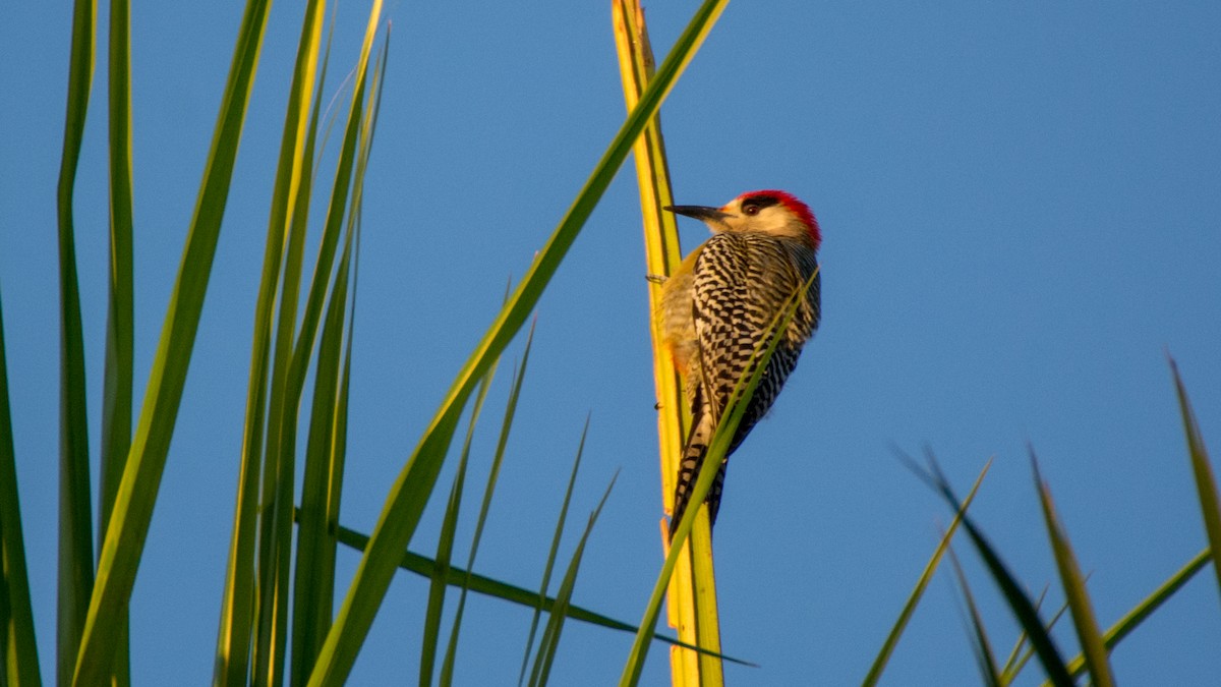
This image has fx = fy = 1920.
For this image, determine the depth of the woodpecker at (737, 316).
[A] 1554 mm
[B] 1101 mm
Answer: B
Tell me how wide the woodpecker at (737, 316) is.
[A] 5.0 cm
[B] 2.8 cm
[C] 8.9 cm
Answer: C
